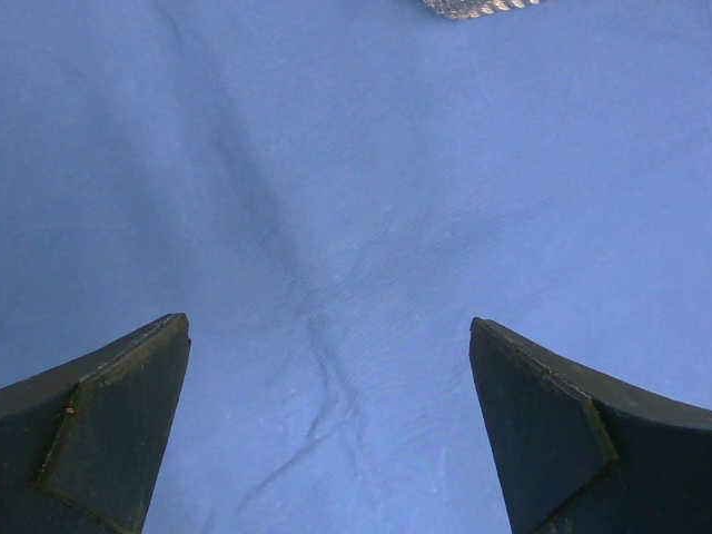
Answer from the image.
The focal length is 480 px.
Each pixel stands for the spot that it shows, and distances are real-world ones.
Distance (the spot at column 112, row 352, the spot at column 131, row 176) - 13.1 cm
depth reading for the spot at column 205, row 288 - 23.1 cm
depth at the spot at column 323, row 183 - 24.3 cm
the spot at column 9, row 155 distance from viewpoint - 19.8 cm
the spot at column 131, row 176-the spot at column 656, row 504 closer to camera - The spot at column 656, row 504
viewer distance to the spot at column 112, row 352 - 10.8 cm
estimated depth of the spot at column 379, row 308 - 26.2 cm
